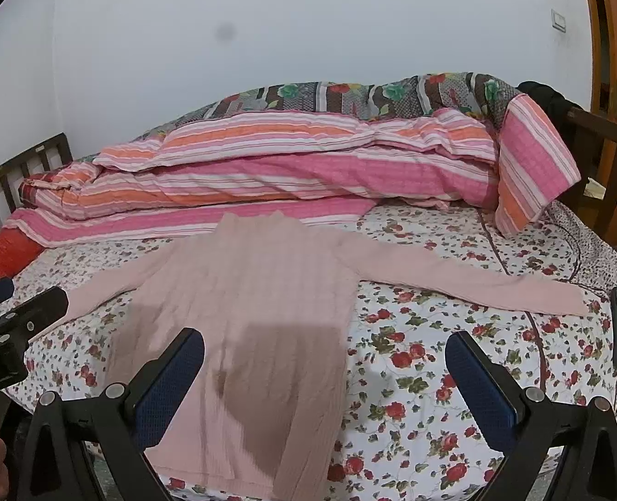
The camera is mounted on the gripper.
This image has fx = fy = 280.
Measured from the camera, is pixel x=335, y=31 farther than pixel x=115, y=83?
No.

Let me check the distance from pixel x=335, y=31 to pixel x=483, y=401. I need it in mm.
Around 878 mm.

Depth-wise, pixel x=496, y=64 or pixel x=203, y=252: which comes first?
Pixel x=203, y=252.

Is it the case that pixel x=483, y=401 is closer to the camera than pixel x=413, y=480?
Yes.

In the actual world, pixel x=413, y=480 is how far from pixel x=137, y=103 in mm?
Around 1248 mm.

For this image, determine the depth of pixel x=137, y=103. I need it in mm.
Around 817 mm.

